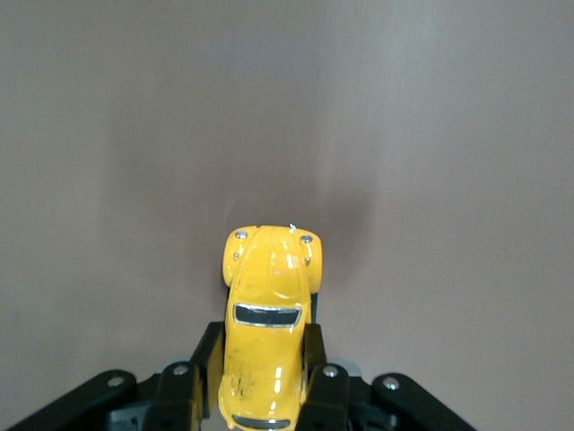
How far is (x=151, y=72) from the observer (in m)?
0.180

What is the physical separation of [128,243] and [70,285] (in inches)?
1.59

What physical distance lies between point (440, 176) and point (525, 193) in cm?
4.3

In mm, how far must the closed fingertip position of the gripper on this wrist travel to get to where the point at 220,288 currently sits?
39

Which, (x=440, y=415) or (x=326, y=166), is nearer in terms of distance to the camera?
(x=440, y=415)

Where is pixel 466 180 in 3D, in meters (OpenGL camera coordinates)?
(0.090, 0.019, -0.175)

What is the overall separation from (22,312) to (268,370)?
144 mm

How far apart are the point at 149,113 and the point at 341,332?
0.152 m

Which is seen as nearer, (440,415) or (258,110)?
(440,415)

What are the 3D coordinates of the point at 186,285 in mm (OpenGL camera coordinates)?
(-54, -37, -184)

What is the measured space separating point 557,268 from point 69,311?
0.845ft

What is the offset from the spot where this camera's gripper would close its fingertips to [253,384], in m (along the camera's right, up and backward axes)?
(-0.004, -0.011, 0.018)

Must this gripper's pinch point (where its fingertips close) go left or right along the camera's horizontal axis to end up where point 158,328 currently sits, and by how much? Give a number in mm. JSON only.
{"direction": "left", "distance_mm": 59}

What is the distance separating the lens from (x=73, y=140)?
0.603 feet

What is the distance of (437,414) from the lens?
0.095 m

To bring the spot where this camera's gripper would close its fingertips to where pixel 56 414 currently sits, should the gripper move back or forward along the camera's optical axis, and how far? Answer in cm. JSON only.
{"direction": "back", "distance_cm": 6.9}

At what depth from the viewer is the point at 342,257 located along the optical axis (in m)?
0.179

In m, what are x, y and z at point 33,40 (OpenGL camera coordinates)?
(-0.136, 0.093, -0.183)

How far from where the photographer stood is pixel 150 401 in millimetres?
107

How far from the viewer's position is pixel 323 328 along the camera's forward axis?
0.594ft

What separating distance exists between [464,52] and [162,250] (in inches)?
7.29

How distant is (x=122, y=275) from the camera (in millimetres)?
185

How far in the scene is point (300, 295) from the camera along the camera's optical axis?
0.495ft

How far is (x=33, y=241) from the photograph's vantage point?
0.187m
